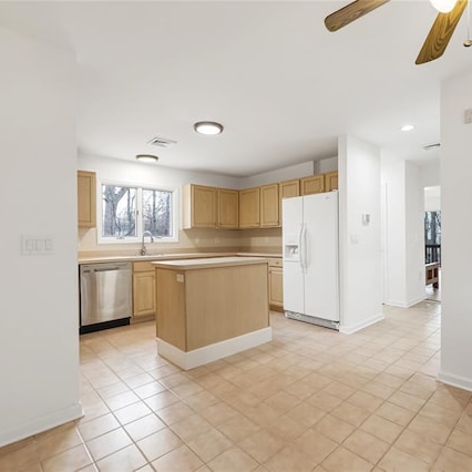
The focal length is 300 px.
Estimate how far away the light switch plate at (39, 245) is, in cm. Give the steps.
Endpoints: (20, 245), (54, 245)
Physical span: about 22.2 cm
Span in pixels = 54 - 20 = 34 px
Depth = focal length * physical span / span in pixels = 300 * 22.2 / 34 = 195.9 cm
